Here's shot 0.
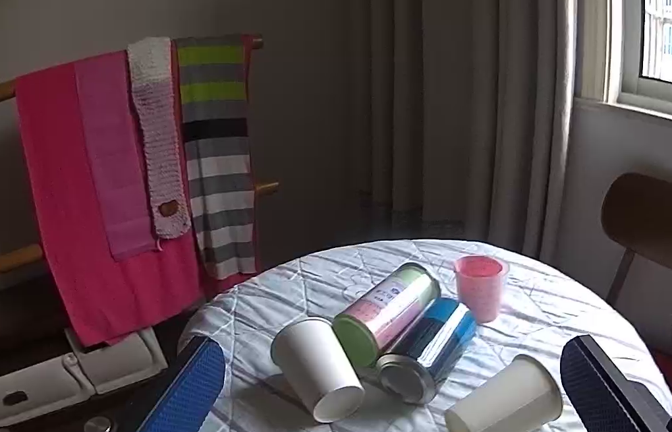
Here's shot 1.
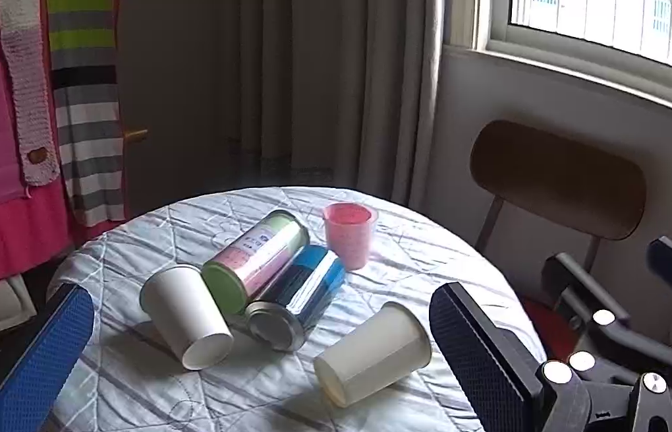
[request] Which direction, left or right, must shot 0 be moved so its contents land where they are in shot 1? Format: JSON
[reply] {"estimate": "left"}
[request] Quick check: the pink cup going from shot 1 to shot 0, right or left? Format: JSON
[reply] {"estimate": "right"}
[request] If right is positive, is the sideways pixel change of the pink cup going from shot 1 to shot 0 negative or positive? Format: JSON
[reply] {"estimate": "positive"}
